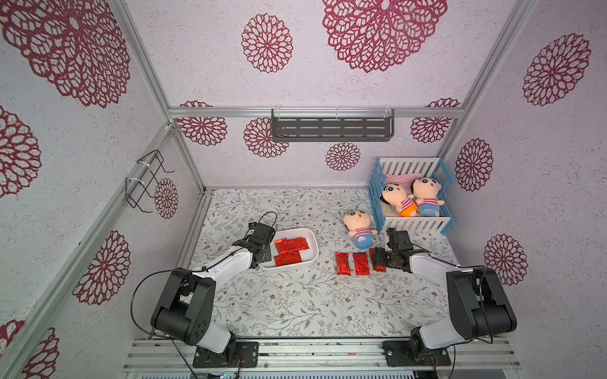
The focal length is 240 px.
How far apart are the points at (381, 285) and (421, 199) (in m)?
0.411
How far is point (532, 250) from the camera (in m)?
0.701
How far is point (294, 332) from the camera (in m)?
0.801
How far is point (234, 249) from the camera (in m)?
0.621
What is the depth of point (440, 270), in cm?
55.7
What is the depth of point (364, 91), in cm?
91.3
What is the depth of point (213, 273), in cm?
50.5
